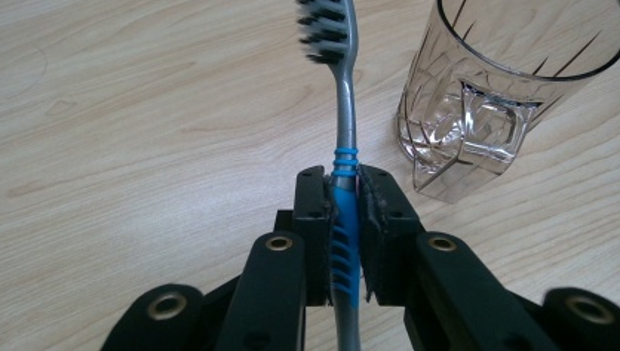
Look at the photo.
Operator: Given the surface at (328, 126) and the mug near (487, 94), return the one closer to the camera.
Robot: The mug near (487, 94) is in front.
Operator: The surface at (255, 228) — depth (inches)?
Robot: Maybe 7.9 inches.
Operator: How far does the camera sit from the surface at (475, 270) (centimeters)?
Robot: Estimated at 6.2 centimeters.
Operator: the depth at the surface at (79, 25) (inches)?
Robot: Looks like 10.5 inches.
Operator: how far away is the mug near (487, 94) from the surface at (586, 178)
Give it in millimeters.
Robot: I get 142 millimeters.
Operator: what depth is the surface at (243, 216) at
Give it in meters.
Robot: Around 0.203 meters.
